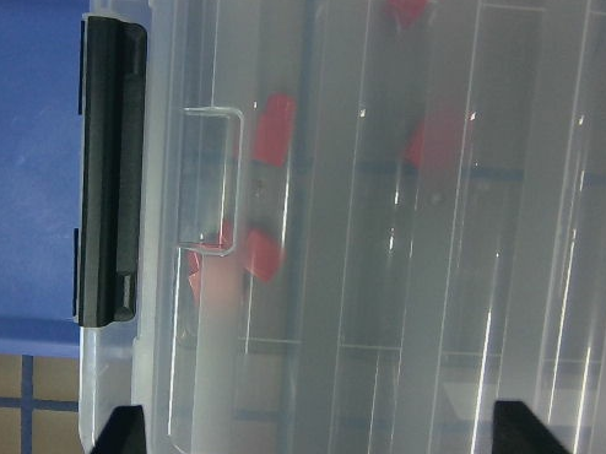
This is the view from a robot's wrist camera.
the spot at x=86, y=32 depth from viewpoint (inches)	12.0
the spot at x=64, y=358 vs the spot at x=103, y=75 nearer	spot at x=103, y=75
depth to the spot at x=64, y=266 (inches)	19.5
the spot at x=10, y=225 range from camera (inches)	19.1
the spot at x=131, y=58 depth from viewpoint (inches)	12.3
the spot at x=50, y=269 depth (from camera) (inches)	19.5
